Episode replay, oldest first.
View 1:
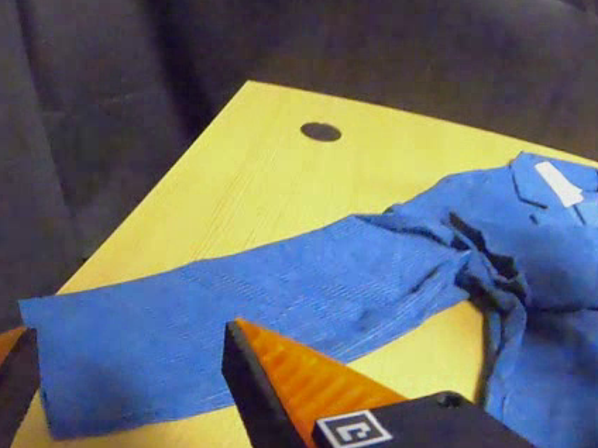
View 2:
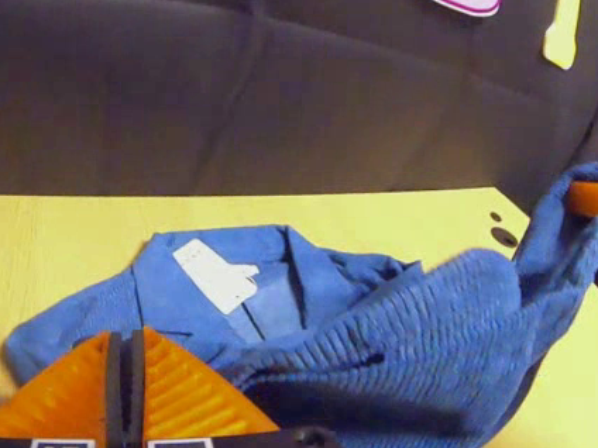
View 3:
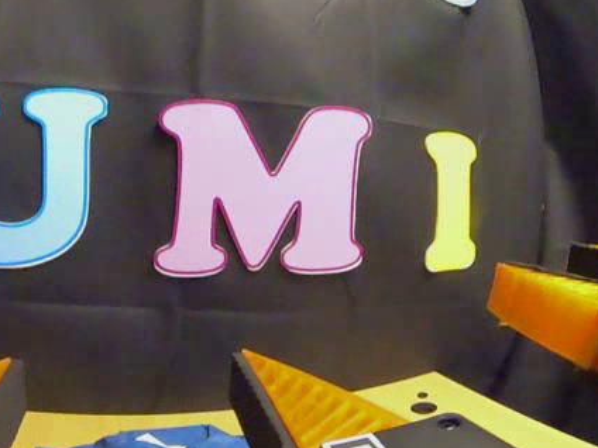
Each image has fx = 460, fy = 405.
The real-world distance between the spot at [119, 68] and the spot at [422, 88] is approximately 573 mm.
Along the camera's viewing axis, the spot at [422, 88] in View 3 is 838 mm out.
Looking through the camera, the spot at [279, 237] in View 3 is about 763 mm away.
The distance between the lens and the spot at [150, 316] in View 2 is 364 mm.
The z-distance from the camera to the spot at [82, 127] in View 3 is 595 mm.
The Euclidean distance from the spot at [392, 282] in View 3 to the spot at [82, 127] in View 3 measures 652 mm.
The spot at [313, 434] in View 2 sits 88 mm from the camera.
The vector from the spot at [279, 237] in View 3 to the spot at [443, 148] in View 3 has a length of 395 mm.
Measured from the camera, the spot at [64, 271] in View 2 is 384 mm away.
